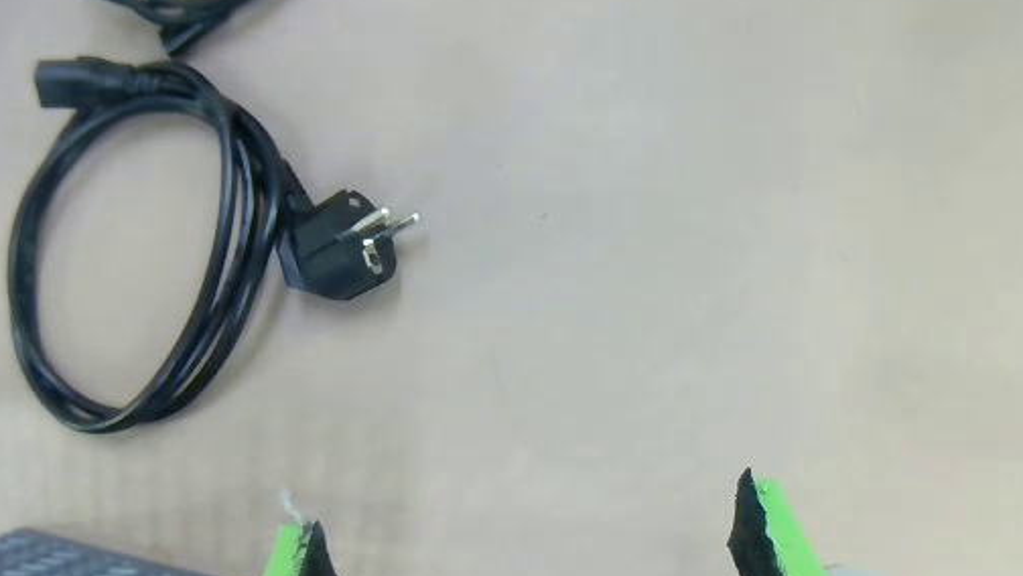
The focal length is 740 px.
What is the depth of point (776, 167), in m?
0.28
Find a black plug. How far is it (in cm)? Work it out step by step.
Position in the image: (337, 244)
Opposite edges: (326, 297), (360, 194)
Apparent size = sqrt((360 - 326)^2 + (297 - 194)^2) = 108 px
True size ≈ 4.0 cm
Distance from the camera = focal length * true size / apparent size = 740 * 4.0 / 108 = 27.4 cm
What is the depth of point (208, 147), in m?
0.28
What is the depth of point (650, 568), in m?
0.28
